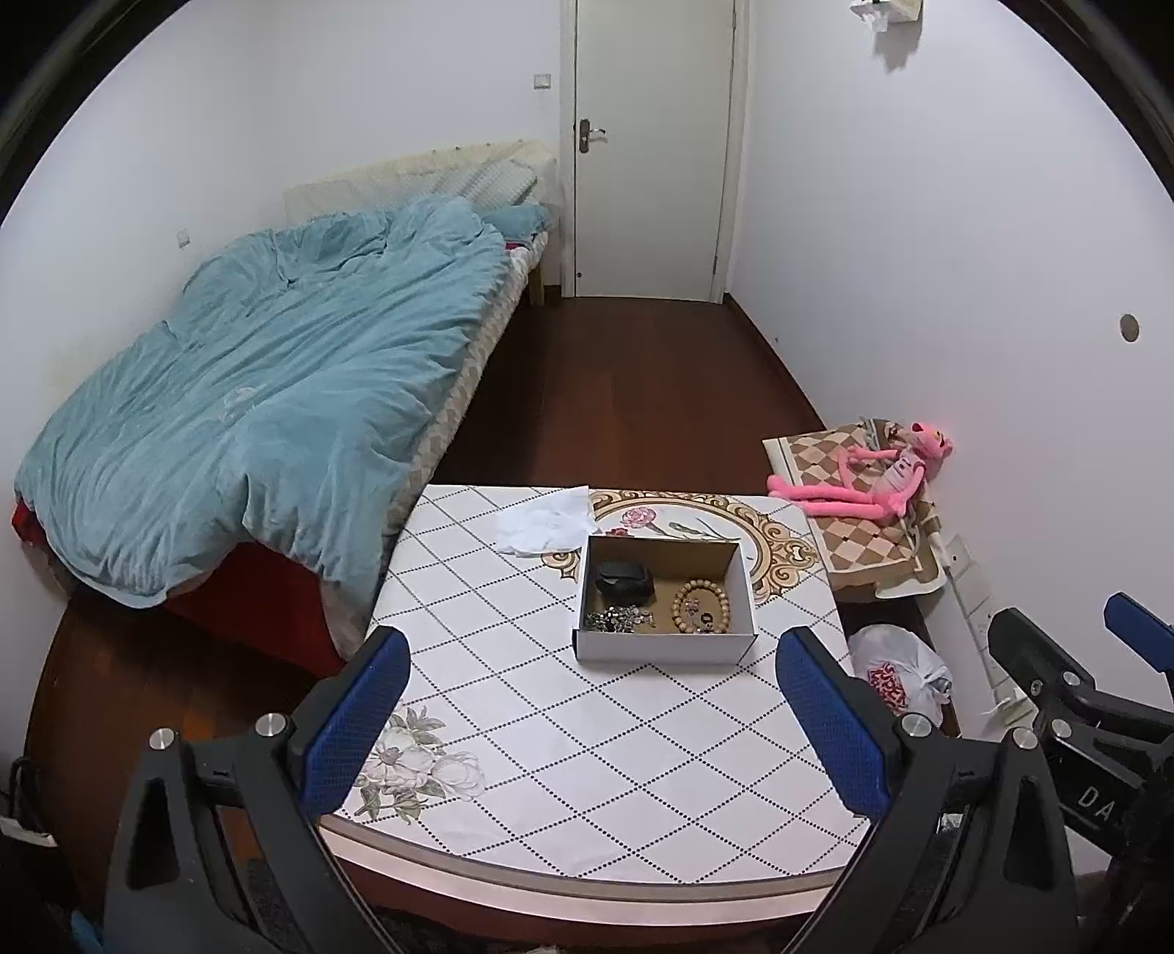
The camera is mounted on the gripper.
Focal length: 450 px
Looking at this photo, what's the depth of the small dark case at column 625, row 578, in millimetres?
480 millimetres.
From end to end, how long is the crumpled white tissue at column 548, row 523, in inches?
5.2 inches.
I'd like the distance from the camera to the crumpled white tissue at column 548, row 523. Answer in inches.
23.3 inches.
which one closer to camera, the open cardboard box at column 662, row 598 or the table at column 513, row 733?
The table.
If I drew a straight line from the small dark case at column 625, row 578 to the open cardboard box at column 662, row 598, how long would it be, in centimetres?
6.8 centimetres.
